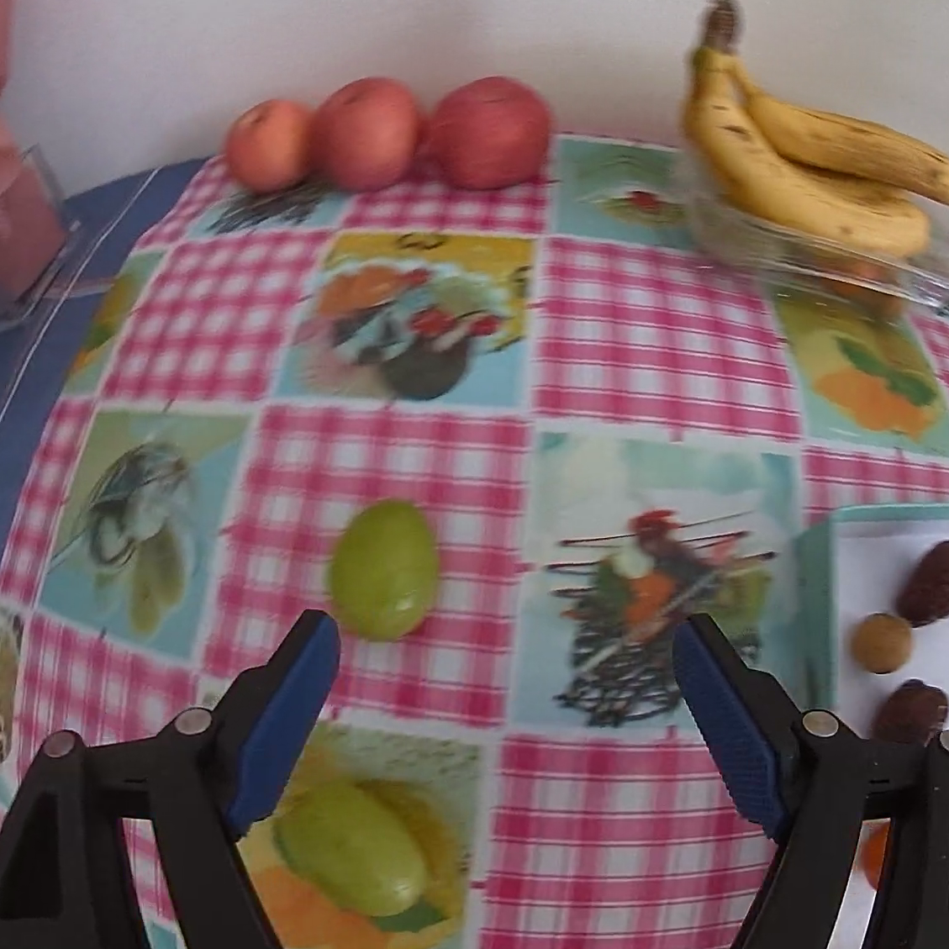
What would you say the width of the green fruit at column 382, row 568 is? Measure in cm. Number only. 3.7
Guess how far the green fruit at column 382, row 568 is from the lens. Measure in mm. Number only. 159
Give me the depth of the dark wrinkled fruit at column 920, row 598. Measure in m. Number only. 0.157
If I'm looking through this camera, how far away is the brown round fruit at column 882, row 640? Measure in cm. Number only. 15.0
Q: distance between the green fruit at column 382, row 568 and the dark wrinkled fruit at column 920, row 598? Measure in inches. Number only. 8.3
